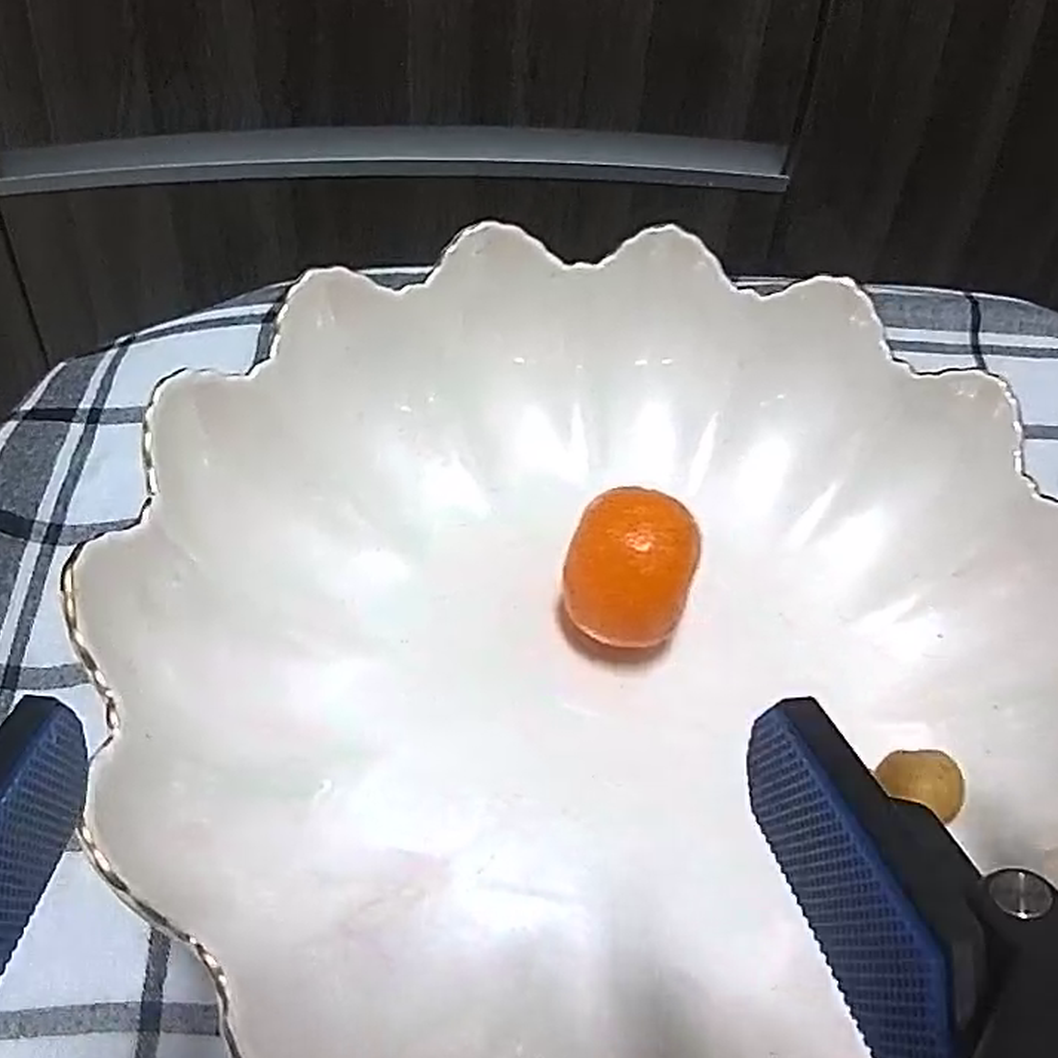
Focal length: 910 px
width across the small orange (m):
0.036
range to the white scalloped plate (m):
0.209
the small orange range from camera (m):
0.235
